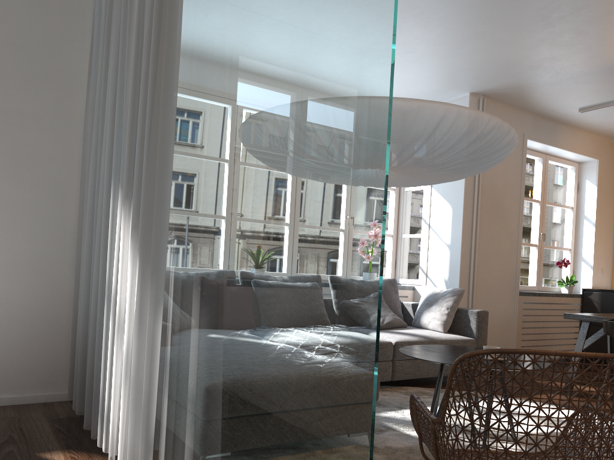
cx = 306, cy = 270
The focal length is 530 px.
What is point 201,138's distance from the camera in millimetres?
1878

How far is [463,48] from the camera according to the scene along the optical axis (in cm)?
431

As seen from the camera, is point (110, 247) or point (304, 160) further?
point (110, 247)

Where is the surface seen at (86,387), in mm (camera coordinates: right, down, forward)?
(-1114, 597, 2680)

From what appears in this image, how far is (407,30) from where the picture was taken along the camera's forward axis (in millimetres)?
4044

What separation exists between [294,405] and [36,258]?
262 cm

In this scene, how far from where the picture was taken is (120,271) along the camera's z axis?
7.42 ft

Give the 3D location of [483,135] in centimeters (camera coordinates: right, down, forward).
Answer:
(79, -60, 237)

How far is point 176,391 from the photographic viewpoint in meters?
1.97

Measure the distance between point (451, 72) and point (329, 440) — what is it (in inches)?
176

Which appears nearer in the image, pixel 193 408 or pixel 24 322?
pixel 193 408

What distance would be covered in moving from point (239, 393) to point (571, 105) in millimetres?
5397

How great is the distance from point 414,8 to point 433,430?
3.07 meters

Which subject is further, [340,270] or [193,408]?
[193,408]

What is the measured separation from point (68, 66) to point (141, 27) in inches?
53.3

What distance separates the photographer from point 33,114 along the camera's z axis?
3241mm

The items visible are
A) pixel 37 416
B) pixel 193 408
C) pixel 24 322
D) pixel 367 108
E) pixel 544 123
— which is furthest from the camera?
pixel 544 123

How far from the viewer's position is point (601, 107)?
17.8ft

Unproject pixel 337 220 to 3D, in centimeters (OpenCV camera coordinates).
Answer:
(7, -11, 115)

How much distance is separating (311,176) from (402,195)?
16.3ft

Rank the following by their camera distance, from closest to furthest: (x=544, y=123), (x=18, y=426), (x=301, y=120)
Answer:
(x=301, y=120) < (x=18, y=426) < (x=544, y=123)

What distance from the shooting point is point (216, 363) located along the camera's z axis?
167 cm

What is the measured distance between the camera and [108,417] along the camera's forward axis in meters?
2.36
